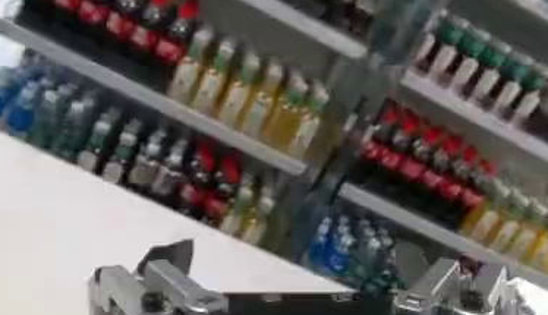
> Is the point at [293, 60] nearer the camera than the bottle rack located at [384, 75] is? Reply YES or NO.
NO
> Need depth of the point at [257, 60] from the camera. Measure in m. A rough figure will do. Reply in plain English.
The distance from the camera to the point at [257, 60] is 1.32 m.
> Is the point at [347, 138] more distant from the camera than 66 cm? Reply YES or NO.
YES
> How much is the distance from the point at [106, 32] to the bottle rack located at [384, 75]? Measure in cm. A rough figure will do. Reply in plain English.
distance from the point at [106, 32] to the bottle rack located at [384, 75] is roughly 72 cm
